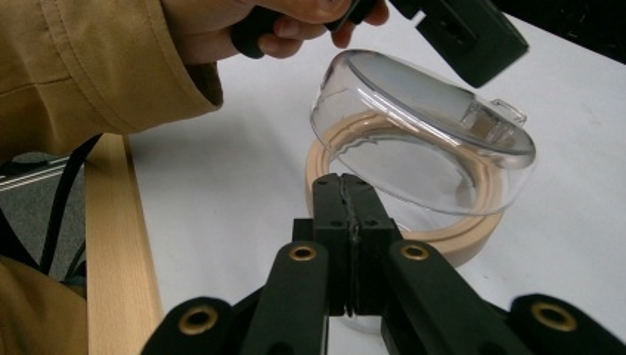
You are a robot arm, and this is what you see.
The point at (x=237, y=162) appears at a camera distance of 25.9 cm.
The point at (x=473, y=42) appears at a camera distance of 13.3 cm.
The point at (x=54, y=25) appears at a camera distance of 17.6 cm.
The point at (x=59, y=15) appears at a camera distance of 17.6 cm.
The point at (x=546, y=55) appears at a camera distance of 37.0 cm.
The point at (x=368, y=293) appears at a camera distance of 7.4 cm.
